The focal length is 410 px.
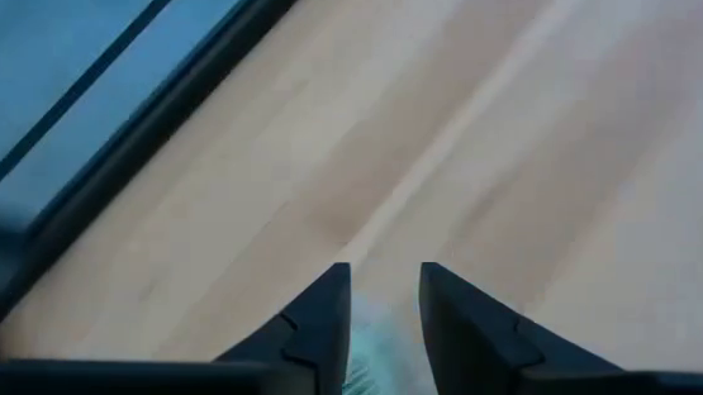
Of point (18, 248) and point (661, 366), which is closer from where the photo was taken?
point (661, 366)

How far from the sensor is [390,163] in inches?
9.39

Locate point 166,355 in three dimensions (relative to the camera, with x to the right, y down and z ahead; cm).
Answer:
(-10.4, 8.9, 22.3)

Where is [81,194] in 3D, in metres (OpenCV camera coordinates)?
(-0.170, -0.002, 0.251)

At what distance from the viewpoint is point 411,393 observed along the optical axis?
0.193 meters

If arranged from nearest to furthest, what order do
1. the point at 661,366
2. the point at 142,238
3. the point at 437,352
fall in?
the point at 437,352 → the point at 661,366 → the point at 142,238

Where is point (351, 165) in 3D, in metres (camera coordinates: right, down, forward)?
(0.000, -0.019, 0.242)

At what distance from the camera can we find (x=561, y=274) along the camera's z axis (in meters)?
0.205

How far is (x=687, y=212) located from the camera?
20.5cm

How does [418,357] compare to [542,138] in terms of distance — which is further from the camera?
[542,138]

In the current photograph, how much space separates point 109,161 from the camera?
25.6 centimetres

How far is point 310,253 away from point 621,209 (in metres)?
0.162

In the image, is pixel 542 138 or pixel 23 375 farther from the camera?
pixel 542 138

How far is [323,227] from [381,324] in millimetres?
62

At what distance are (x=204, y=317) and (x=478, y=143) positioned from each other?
18.3 centimetres

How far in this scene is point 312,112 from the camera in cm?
25.9

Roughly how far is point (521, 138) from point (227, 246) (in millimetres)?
178

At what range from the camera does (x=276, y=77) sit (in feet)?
0.892

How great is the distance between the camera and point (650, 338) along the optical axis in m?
0.190

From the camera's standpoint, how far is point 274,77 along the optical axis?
0.893 feet

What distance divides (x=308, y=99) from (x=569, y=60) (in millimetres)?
155

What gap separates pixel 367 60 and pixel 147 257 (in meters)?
0.185

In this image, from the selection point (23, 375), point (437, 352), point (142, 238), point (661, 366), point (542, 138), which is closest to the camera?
point (23, 375)
